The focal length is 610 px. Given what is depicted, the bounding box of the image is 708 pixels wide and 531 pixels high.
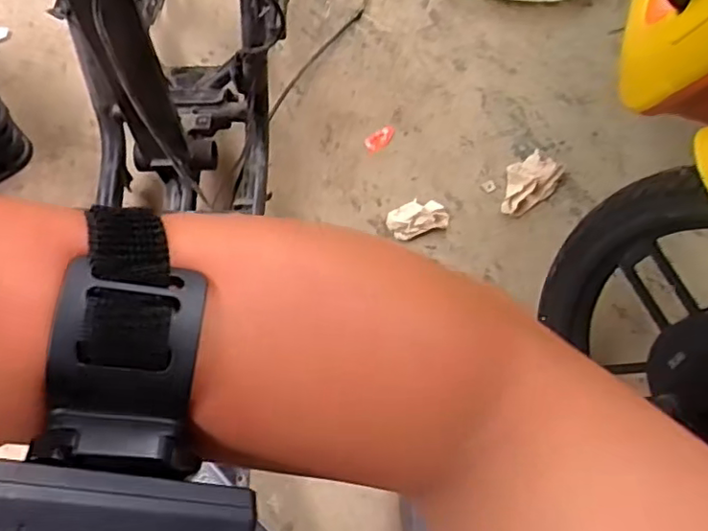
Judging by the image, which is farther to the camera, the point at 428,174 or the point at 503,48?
the point at 503,48

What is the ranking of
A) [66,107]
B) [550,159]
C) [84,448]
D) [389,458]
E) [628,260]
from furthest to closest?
1. [66,107]
2. [550,159]
3. [628,260]
4. [389,458]
5. [84,448]

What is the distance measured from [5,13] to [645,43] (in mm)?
1069

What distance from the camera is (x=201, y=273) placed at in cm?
16.7

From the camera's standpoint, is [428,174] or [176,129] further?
[428,174]

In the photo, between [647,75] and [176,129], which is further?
[176,129]

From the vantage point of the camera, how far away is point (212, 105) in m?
0.81

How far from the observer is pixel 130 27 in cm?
59.5

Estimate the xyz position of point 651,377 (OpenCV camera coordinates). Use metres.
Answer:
(0.293, 0.110, 0.597)

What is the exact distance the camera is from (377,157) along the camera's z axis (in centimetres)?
92.5

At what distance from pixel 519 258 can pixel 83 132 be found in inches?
27.67

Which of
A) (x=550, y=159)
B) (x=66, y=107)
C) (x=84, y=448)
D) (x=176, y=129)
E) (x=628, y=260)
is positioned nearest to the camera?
(x=84, y=448)

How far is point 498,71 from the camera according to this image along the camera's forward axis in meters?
0.99

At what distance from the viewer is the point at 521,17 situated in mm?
1038

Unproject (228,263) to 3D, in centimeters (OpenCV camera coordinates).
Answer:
(-3.5, -0.1, 17.0)

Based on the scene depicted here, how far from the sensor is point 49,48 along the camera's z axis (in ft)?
3.45

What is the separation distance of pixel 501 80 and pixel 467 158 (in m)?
0.17

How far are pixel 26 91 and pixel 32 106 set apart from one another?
0.04 meters

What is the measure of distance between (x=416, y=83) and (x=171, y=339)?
897 mm

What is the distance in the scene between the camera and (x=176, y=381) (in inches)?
6.12

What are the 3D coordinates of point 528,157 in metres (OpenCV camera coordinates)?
(0.254, -0.157, 0.885)

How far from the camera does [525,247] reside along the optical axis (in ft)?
2.78

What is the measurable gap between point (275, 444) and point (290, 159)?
0.77 meters
